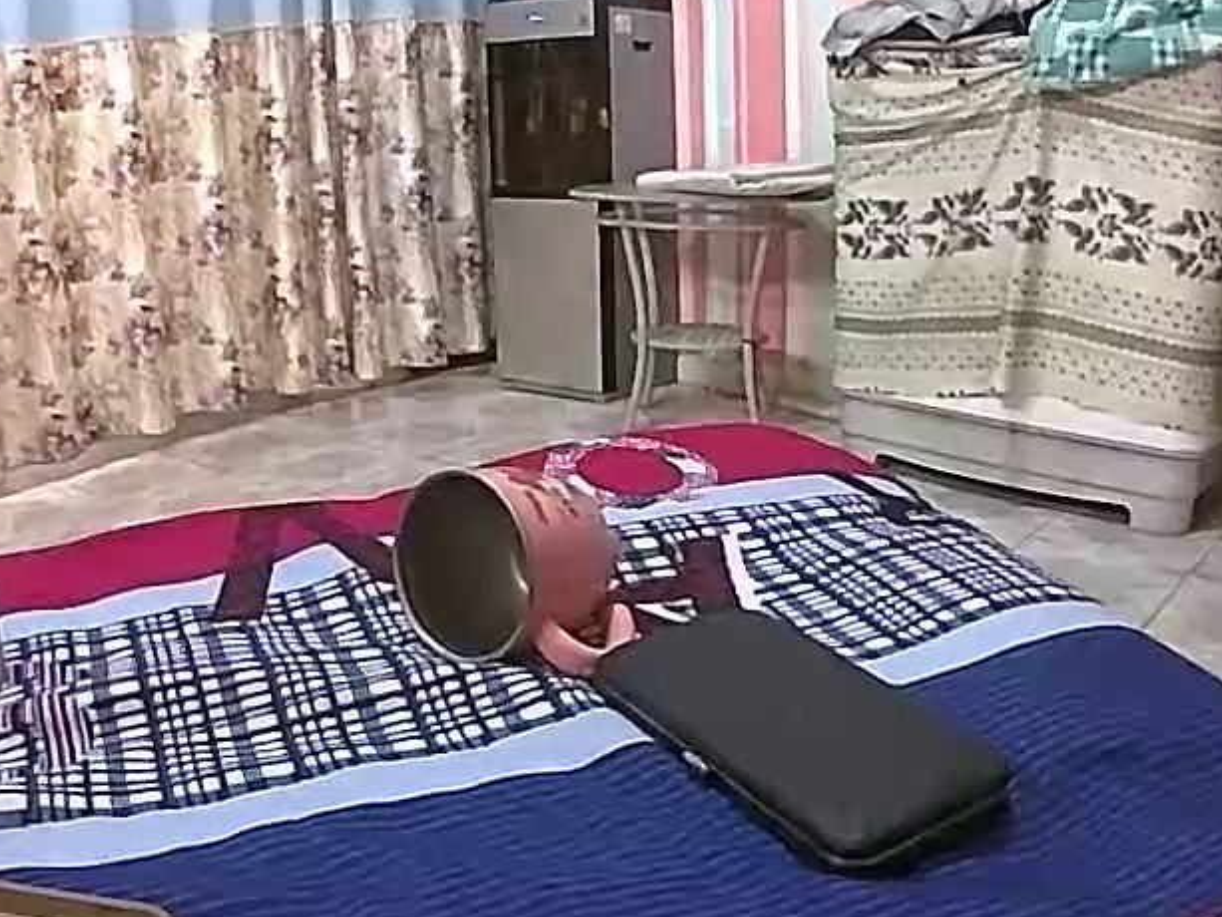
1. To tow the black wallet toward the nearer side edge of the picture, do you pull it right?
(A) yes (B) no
A
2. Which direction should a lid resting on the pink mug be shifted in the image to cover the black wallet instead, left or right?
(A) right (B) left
A
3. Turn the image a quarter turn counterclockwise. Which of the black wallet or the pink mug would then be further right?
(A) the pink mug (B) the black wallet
B
